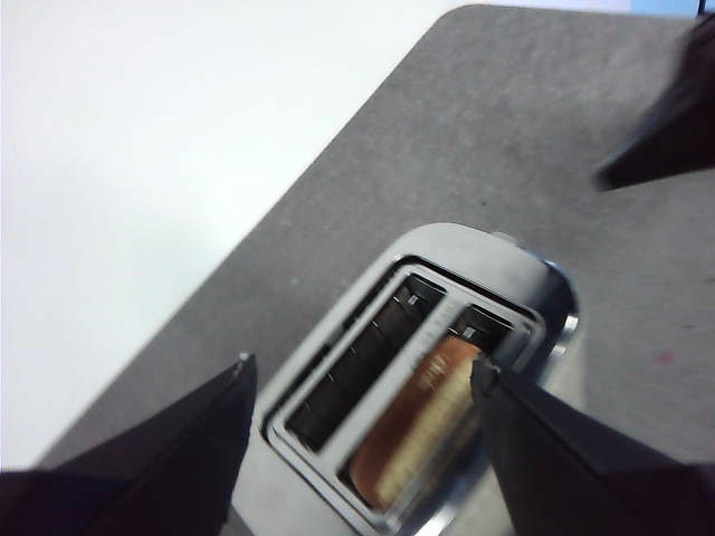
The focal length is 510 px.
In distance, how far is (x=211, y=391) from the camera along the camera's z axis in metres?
0.107

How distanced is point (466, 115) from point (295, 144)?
250 mm

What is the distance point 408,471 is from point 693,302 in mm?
342

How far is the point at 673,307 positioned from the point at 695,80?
360 mm

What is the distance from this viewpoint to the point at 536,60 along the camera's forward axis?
0.738 metres

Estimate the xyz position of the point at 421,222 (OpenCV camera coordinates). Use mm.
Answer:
(70, -58, 638)

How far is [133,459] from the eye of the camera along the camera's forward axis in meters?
0.081

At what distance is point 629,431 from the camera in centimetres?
43.2

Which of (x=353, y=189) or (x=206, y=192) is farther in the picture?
(x=353, y=189)

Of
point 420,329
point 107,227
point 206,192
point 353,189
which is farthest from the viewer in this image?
point 353,189

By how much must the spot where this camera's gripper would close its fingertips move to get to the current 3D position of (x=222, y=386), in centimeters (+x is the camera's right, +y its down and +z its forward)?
(-3.1, -0.1, -2.3)

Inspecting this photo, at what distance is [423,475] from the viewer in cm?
29.0

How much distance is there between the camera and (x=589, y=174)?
0.595 metres

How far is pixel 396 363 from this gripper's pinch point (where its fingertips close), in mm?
212

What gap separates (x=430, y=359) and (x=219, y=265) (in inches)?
18.52

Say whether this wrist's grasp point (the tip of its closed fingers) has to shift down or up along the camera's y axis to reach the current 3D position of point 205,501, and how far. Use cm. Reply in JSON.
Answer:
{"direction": "down", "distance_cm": 1.8}

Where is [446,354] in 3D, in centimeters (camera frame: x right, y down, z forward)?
(5.2, 5.6, 32.8)

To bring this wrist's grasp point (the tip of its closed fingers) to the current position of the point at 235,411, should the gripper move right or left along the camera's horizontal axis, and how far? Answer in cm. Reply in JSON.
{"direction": "left", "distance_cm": 2.9}

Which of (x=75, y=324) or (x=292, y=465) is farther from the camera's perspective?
(x=75, y=324)

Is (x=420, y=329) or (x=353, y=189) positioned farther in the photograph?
(x=353, y=189)

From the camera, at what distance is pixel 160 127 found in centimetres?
59.3

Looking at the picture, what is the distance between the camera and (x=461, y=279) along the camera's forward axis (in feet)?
1.173

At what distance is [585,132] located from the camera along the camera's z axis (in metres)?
0.631

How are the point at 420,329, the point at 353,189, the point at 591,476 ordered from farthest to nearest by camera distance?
the point at 353,189, the point at 420,329, the point at 591,476

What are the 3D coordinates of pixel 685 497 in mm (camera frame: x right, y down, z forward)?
(37, 27, 59)

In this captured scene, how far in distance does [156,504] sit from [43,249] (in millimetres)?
569

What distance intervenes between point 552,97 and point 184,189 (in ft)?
1.636
